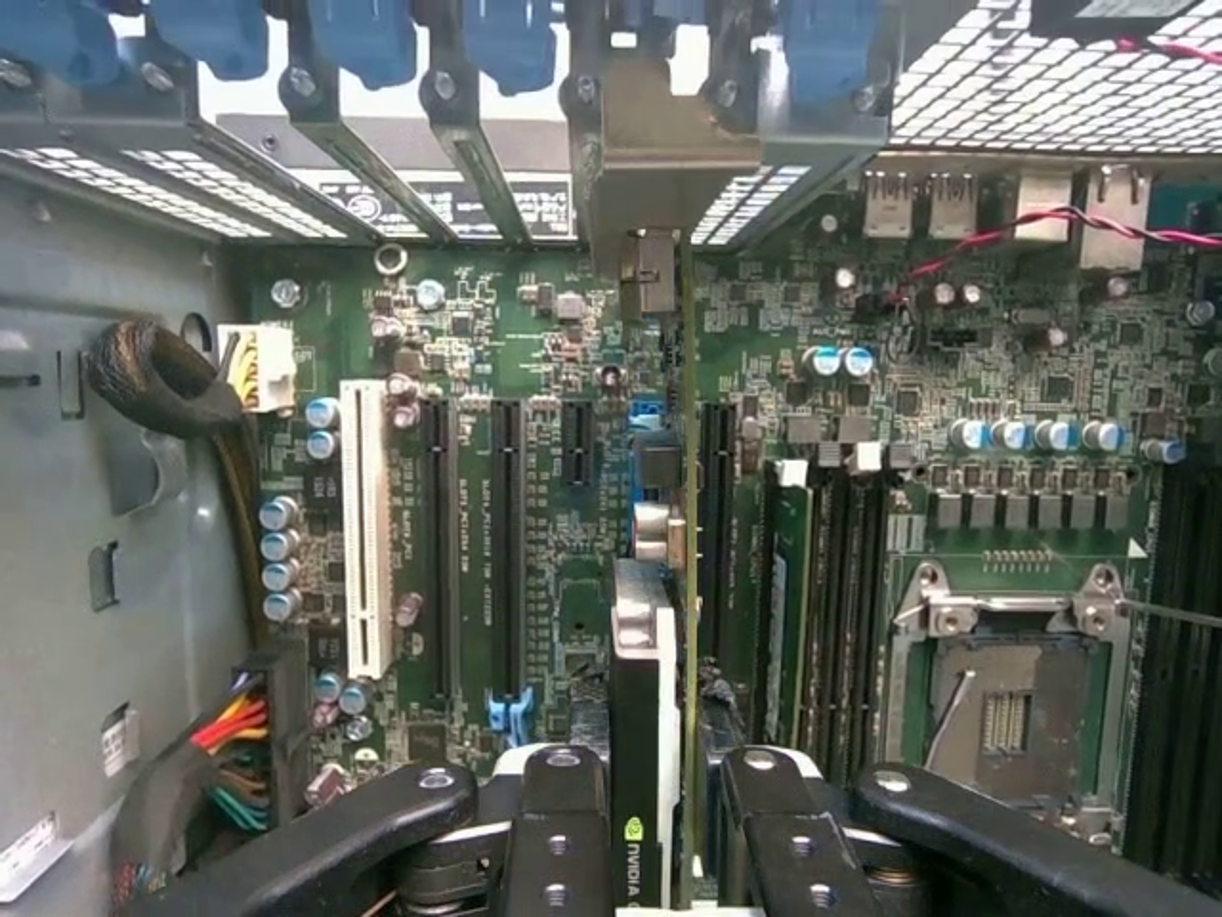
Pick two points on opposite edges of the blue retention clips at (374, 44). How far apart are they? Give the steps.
Real size ≈ 1.2 cm
Opposite edges: (317, 44), (415, 44)
Size in pixels = 415 - 317 = 98 px
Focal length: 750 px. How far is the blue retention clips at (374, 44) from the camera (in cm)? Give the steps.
Depth = focal length * real size / size in pixels = 750 * 1.2 / 98 = 9.2 cm
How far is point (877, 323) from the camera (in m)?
0.221
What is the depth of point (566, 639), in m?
0.231
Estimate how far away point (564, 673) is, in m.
0.233
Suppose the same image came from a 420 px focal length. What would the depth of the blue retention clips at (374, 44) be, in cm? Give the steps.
Depth = focal length * real size / size in pixels = 420 * 1.2 / 98 = 5.1 cm
